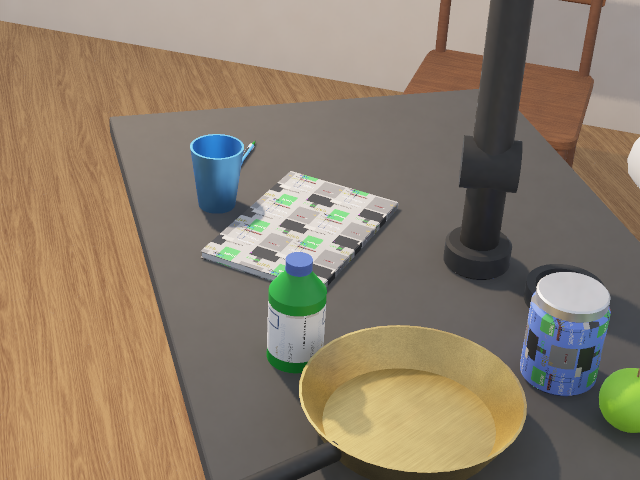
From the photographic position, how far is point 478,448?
1248 millimetres

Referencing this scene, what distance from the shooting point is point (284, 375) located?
1340 millimetres

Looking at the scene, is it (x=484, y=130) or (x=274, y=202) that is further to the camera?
(x=274, y=202)

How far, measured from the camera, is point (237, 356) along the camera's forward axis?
136.5 centimetres

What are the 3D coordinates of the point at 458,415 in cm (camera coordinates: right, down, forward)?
(15.0, 19.0, 129.1)

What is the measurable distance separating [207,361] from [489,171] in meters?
0.411

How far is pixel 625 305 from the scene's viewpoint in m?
1.491

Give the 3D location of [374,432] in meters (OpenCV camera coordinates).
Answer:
(0.058, 0.204, 1.261)

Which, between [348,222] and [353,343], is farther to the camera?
[348,222]

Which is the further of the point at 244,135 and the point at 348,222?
the point at 244,135

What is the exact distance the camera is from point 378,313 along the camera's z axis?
1.450 m

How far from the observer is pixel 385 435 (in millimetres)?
1258

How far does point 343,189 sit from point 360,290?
9.23 inches

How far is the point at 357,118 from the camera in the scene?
1.897m

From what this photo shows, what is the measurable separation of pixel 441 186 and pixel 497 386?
485 mm

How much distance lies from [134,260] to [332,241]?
159.1 cm

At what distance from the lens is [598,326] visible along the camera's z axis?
4.210 ft

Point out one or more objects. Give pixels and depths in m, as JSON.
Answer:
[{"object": "cup", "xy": [216, 171], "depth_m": 1.584}, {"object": "pan", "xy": [405, 406], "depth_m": 1.299}]
